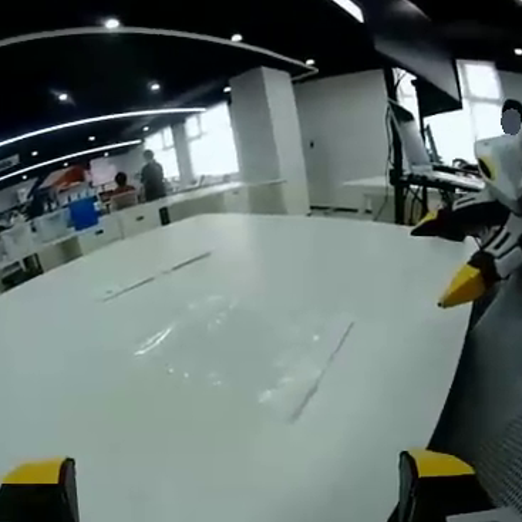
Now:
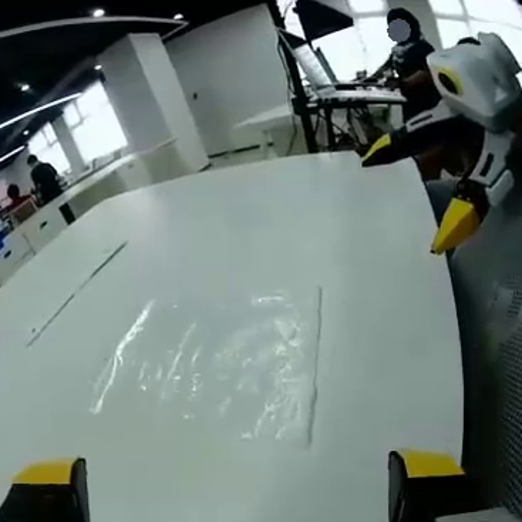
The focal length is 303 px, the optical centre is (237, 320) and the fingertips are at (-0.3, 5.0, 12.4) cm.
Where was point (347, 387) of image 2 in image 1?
[343, 391]
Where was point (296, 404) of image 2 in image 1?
[297, 391]
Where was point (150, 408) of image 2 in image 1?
[180, 373]
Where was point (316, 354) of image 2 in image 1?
[328, 363]
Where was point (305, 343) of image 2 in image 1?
[322, 354]
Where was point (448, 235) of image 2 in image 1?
[453, 292]
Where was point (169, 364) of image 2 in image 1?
[210, 345]
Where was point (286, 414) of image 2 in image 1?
[287, 397]
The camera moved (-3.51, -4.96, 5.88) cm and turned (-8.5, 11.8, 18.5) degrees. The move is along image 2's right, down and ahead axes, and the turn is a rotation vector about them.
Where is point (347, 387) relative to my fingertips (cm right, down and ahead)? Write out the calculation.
Same point in image 1: (343, 391)
Lens distortion: small
With the camera's turn undone = (343, 391) rotated by (8.5, -11.8, -18.5) degrees = (285, 318)
Parallax in y = 318 − 387 = -69 px
Pixels from centre = 318 − 320 = -2 px
Depth = (focal length × move down − pixels from centre × move ahead) / parallax = (303 × (-4.96) − (-2) × 5.88) / (-69) = (-1502.88 − (-11.76)) / (-69) = -1491.12 / (-69) = 21.6 cm
Right of the camera ≈ 8.4 cm
Down from the camera ≈ 5.1 cm
Offset = (right, down, depth) − fingertips = (8.4, 5.1, 21.6) − (-0.3, 5.0, 12.4) = (8.7, 0.1, 9.2) cm
If I closed now, would that point be between the fingertips? no
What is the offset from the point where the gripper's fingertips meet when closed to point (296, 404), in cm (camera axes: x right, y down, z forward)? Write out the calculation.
Same point in image 1: (297, 391)
Lens distortion: small
With the camera's turn undone = (297, 391) rotated by (8.5, -11.8, -18.5) degrees = (246, 333)
Parallax in y = 333 − 404 = -71 px
Pixels from centre = 333 − 320 = 13 px
Depth = (focal length × move down − pixels from centre × move ahead) / parallax = (303 × (-4.96) − 13 × 5.88) / (-71) = (-1502.88 − 76.44) / (-71) = -1579.32 / (-71) = 22.2 cm
Right of the camera ≈ 4.5 cm
Down from the camera ≈ 6.4 cm
Offset = (right, down, depth) − fingertips = (4.5, 6.4, 22.2) − (-0.3, 5.0, 12.4) = (4.8, 1.4, 9.8) cm
If I closed now, would that point be between the fingertips? no
